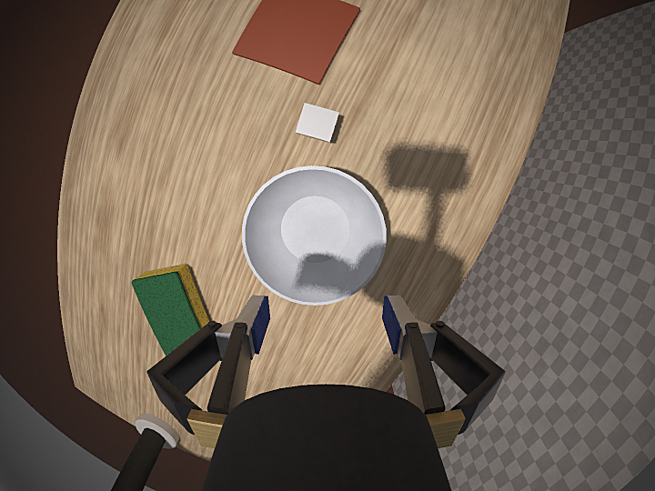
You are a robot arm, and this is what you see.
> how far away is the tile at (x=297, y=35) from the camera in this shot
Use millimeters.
It's about 215 millimeters away.
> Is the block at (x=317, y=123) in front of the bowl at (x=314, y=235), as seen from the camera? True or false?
True
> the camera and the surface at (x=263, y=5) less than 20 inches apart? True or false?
True
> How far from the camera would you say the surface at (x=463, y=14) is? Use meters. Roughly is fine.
Approximately 0.20 meters.
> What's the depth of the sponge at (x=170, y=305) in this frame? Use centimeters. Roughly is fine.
Looks like 28 centimeters.
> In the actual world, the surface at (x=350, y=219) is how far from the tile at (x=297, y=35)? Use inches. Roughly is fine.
Looks like 7 inches.
